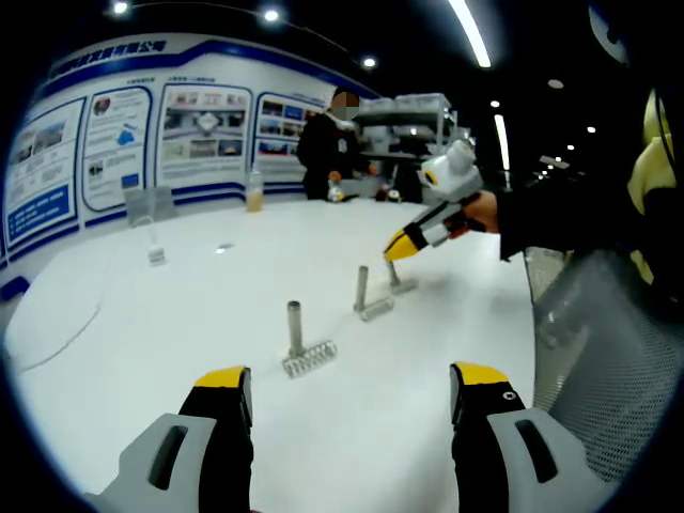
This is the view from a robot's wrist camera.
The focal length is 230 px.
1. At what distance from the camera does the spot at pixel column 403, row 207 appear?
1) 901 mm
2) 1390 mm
2)
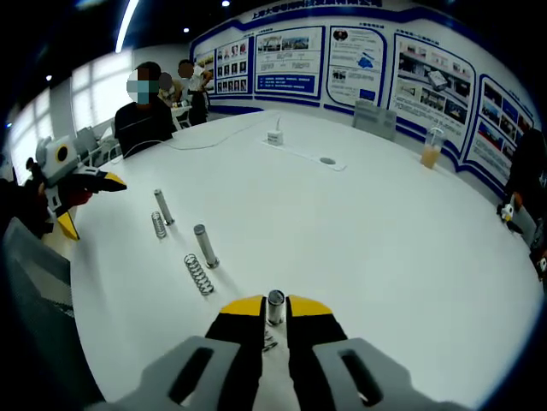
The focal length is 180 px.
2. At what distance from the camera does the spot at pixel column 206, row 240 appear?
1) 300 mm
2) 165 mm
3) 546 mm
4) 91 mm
2)
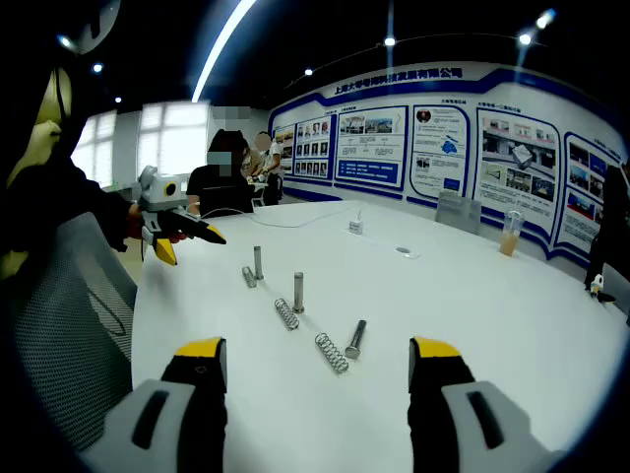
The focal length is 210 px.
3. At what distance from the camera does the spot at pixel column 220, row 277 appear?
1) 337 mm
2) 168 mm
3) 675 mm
1)
